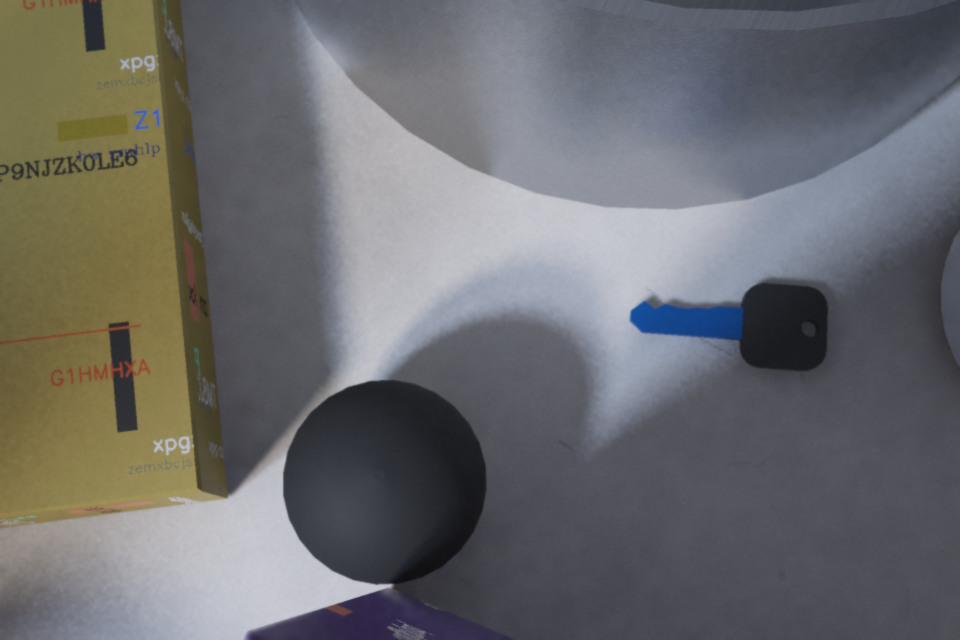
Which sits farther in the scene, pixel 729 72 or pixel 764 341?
pixel 764 341

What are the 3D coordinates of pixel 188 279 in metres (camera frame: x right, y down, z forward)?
(-0.062, -0.009, 0.287)

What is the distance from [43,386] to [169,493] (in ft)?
0.113

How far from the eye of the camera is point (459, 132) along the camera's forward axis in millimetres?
293

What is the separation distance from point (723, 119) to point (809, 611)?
119 millimetres

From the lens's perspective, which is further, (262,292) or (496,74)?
(262,292)

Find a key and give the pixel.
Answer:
(753, 325)

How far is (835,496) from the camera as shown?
0.304m

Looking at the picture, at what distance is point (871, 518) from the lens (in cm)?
30.3

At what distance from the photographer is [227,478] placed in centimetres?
30.3

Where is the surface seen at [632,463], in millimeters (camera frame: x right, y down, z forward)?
(35, 33, 305)

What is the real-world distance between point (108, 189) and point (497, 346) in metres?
0.093

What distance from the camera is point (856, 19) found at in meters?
0.202

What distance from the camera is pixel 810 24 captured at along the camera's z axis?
7.95 inches

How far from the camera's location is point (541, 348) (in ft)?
1.015

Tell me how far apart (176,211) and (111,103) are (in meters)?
0.028

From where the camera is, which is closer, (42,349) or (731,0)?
(42,349)

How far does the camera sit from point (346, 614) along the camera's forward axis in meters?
0.165
